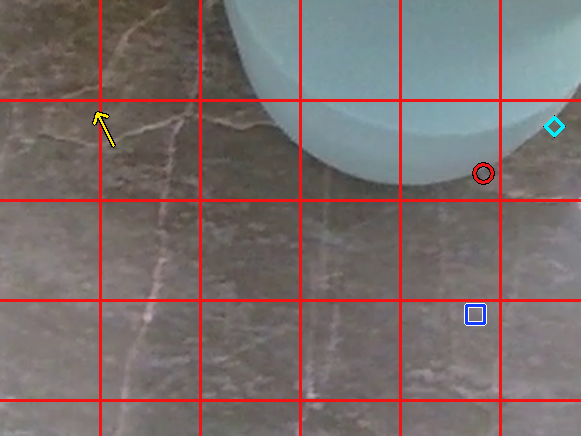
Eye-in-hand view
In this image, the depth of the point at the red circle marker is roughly 0.090 m.
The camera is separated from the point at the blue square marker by 0.086 m.
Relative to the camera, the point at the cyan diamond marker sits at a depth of 0.092 m.
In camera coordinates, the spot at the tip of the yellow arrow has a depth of 0.091 m.
